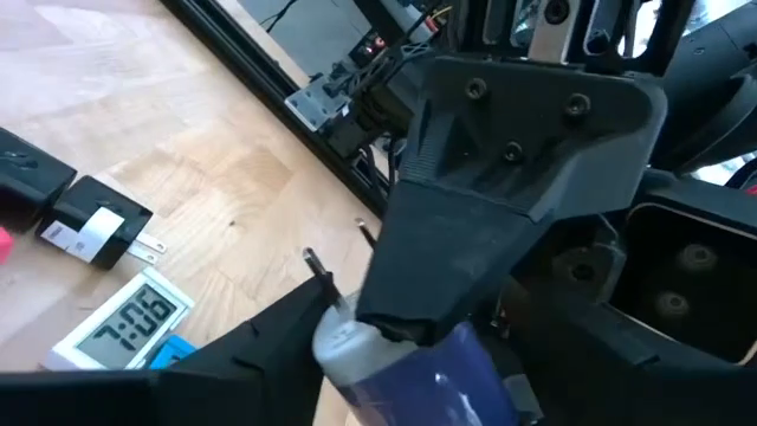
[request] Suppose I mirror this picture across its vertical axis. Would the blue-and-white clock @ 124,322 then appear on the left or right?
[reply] Right.
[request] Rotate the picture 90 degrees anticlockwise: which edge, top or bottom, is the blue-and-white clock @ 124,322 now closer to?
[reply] Bottom.
